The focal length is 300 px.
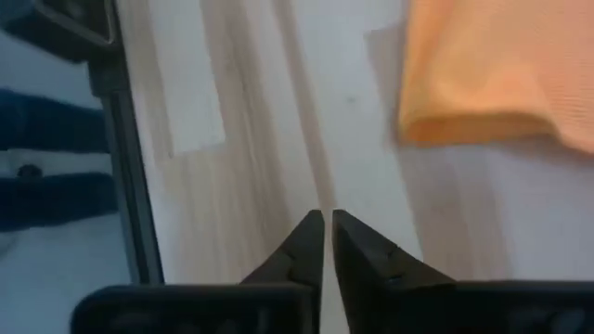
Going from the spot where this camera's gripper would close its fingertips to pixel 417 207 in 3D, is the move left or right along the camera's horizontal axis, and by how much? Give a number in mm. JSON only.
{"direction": "right", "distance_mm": 49}

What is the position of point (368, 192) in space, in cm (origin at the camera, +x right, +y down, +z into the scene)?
(3.6, 1.2, 15.4)

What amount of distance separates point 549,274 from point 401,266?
120 mm

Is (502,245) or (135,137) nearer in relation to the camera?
(502,245)

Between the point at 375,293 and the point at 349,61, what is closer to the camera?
the point at 375,293

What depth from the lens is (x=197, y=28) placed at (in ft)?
0.588

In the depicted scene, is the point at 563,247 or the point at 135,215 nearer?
the point at 563,247

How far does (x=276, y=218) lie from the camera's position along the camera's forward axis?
0.162 metres

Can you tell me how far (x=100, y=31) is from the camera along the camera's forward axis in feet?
0.557

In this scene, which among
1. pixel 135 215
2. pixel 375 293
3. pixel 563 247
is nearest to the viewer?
pixel 375 293

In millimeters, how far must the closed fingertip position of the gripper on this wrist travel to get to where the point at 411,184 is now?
63

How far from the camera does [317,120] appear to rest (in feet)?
0.530

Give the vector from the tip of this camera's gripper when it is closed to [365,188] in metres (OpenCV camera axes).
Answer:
(0.024, -0.008, 0.045)

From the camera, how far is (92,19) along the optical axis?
0.545ft

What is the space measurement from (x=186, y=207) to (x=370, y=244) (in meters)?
0.126

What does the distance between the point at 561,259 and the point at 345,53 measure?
14.2 cm

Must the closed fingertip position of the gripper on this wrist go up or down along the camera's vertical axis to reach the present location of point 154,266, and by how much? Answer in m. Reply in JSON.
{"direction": "down", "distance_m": 0.038}

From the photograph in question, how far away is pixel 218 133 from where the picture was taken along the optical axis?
0.171 m

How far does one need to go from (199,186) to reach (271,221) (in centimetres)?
4.6

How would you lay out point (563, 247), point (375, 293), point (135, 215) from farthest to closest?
point (135, 215) → point (563, 247) → point (375, 293)

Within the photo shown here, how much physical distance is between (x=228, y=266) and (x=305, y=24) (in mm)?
140

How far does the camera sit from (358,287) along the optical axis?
7.2 cm

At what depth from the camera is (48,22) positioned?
0.140m

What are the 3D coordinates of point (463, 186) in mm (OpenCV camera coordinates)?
(81, 9, 146)

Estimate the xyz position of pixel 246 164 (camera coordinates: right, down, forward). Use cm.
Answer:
(-2.8, -0.2, 16.7)

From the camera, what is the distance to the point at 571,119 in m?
0.123

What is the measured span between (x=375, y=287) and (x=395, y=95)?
4.61 inches
